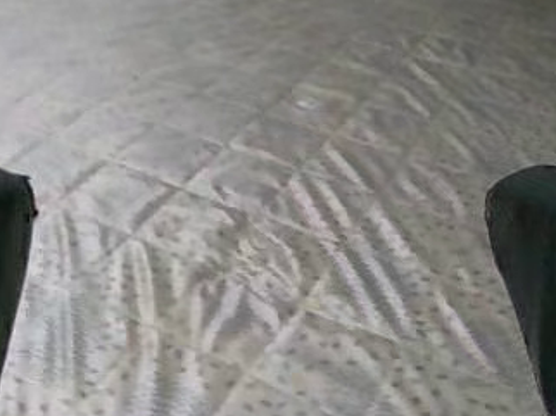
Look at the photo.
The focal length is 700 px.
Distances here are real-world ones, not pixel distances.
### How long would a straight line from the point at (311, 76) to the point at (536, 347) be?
0.892 meters.

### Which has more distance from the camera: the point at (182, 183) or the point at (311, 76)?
The point at (311, 76).

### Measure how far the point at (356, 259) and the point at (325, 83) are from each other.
0.346 meters.

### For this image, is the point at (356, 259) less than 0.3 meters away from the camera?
No.

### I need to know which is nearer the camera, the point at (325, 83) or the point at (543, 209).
The point at (543, 209).

